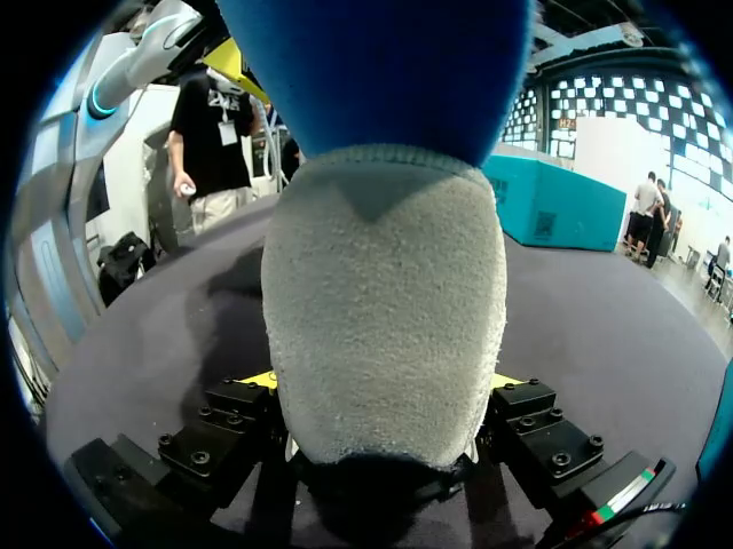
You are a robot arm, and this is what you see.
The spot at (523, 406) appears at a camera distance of 6.2cm.
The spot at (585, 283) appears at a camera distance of 23.8cm.
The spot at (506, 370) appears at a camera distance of 14.0cm.
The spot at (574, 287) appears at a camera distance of 22.8cm.
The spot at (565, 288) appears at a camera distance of 22.7cm.
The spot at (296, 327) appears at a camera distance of 5.3cm.
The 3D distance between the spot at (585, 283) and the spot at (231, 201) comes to 119.8cm.
